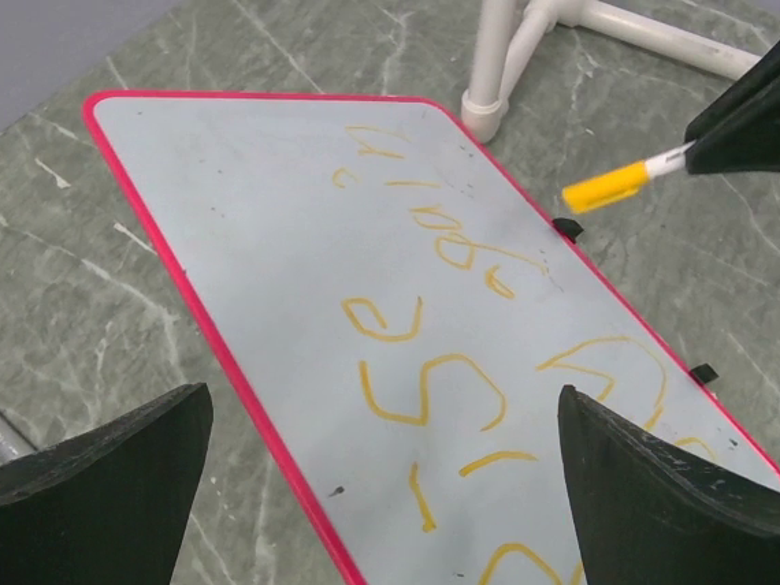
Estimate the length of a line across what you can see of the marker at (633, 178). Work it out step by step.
Actual size: about 5.5 cm
Opposite edges: (566, 203), (685, 160)
Size in the image = sqrt((685 - 566)^2 + (203 - 160)^2) = 127 px
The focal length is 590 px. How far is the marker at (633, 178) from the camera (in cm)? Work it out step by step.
Distance = focal length * actual size / size in the image = 590 * 5.5 / 127 = 25.6 cm
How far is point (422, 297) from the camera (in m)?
0.346
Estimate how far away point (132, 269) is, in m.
0.480
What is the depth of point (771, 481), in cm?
37.2
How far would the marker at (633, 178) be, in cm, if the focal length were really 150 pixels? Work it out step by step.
Distance = focal length * actual size / size in the image = 150 * 5.5 / 127 = 6.5 cm
